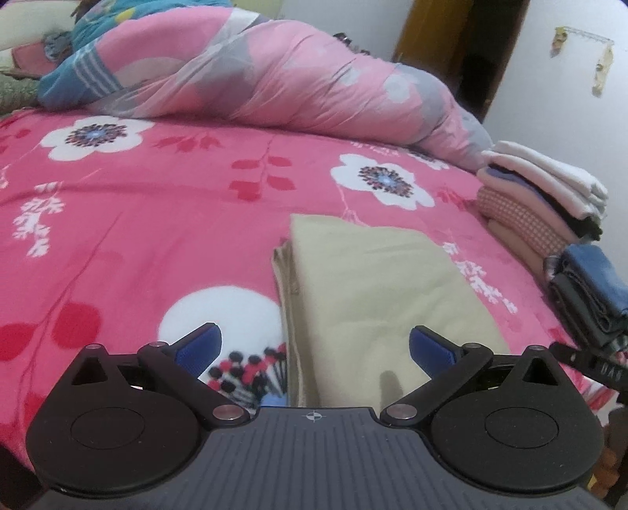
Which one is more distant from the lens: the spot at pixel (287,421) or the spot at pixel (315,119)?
the spot at pixel (315,119)
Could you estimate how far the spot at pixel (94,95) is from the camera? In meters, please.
0.447 m
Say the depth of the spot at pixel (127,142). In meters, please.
0.421 m
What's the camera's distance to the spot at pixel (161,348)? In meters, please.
0.091 m
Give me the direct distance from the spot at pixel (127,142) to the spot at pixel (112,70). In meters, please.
0.216 m
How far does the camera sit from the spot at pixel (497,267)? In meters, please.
0.445 m
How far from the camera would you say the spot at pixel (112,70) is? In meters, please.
0.414 m
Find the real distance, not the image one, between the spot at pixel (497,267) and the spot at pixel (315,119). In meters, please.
0.499 m
